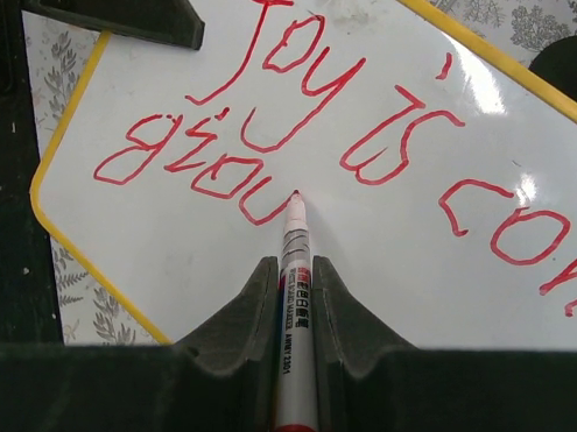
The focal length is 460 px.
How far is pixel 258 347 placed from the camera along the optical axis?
7.9 cm

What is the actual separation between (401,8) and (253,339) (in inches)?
5.74

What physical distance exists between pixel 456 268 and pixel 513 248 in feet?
0.072

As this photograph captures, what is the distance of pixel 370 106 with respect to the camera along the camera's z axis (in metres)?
0.183

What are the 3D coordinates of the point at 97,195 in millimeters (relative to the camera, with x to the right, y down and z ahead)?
(-101, -11, 243)

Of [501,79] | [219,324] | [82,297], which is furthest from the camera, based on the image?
[82,297]

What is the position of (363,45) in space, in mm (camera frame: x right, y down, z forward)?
(30, -68, 181)

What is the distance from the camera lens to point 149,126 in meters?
0.226

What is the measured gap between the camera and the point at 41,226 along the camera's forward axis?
1.444ft

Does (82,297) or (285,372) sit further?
(82,297)

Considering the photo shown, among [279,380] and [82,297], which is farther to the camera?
[82,297]

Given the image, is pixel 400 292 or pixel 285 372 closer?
pixel 285 372

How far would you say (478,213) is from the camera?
0.560 ft

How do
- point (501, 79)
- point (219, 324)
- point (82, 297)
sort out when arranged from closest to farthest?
point (219, 324), point (501, 79), point (82, 297)

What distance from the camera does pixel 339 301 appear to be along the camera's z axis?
0.342 ft

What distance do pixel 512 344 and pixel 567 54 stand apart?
0.374 meters

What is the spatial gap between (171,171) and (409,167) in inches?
4.46

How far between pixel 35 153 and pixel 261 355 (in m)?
0.465

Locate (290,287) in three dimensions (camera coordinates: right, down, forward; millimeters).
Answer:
(1, 20, 127)

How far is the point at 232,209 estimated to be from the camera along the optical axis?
0.695ft

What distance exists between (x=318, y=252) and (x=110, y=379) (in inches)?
6.49

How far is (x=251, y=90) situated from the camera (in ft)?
0.664

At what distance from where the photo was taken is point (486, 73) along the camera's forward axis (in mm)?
165
